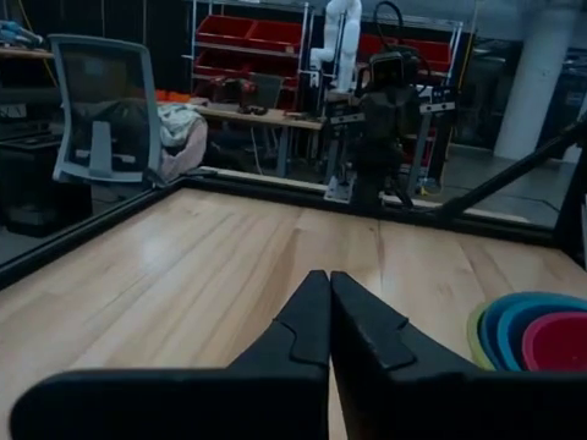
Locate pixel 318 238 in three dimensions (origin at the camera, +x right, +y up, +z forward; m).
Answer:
(0.039, -0.030, 0.623)

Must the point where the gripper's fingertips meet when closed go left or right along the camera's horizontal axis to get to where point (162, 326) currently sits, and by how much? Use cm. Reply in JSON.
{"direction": "left", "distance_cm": 13.8}

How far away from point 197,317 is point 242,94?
101.49 inches

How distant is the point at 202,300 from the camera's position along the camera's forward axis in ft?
1.41

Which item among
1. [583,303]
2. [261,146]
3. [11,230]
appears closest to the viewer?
[583,303]

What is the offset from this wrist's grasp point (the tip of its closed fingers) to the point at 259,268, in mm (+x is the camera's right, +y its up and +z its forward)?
(-55, -42, 400)

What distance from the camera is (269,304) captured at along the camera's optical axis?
43.4 centimetres

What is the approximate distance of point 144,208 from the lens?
2.183ft

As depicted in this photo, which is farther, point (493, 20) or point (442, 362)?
point (493, 20)

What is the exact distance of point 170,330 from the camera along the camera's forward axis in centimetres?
37.4

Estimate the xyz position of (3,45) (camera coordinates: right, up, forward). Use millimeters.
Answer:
(-2138, 1283, 2940)

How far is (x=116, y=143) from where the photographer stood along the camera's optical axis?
1843 mm

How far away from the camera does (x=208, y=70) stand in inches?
145.81

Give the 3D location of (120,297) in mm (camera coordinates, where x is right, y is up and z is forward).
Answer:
(-181, -81, 416)

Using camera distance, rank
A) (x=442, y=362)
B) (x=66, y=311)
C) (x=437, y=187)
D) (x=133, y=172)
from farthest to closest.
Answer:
(x=437, y=187) → (x=133, y=172) → (x=66, y=311) → (x=442, y=362)

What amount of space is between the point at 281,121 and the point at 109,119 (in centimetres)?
112.8

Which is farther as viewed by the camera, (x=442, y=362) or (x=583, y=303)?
(x=583, y=303)

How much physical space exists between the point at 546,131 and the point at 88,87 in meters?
4.75

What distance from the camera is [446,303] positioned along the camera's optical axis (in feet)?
1.56

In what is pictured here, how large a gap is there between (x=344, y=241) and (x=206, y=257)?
0.22 meters

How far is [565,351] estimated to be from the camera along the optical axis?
28.8 centimetres

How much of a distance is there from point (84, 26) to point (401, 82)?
439.8 cm

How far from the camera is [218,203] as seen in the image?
730 millimetres

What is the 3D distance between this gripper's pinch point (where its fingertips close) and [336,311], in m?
0.03

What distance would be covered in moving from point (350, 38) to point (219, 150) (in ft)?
3.60

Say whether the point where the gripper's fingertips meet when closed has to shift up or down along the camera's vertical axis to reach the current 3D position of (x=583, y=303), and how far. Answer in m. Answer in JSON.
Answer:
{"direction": "down", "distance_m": 0.048}

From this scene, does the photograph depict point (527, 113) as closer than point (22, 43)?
No
